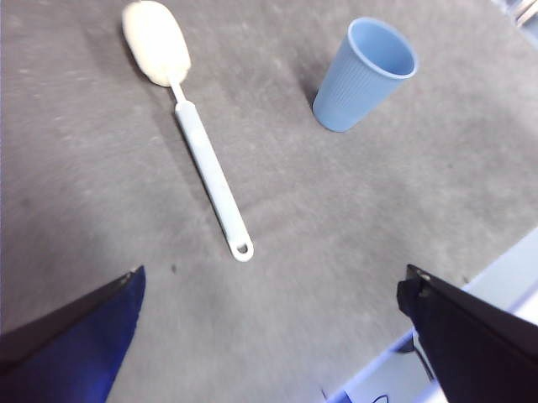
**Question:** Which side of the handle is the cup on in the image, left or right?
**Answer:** right

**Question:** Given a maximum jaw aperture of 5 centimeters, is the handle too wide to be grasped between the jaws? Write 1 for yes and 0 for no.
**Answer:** 0

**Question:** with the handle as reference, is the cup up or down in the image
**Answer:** up

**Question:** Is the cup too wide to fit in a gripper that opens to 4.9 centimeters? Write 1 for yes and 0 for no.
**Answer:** 1

